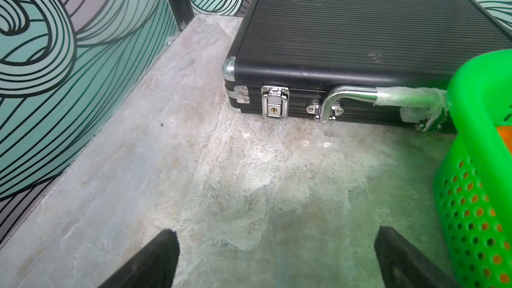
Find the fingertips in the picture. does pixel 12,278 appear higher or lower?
Pixel 12,278 is lower in the picture.
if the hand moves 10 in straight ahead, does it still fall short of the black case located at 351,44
No.
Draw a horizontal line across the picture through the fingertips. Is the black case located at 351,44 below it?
No.
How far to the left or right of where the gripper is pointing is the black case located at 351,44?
Roughly 2.9 in to the right for the black case located at 351,44.
